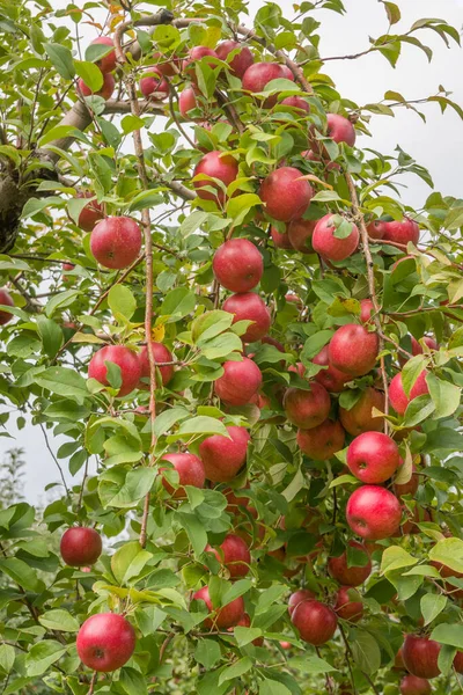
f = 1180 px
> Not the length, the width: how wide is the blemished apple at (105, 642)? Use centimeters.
7.5 cm
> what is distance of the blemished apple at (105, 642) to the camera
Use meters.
1.443 m
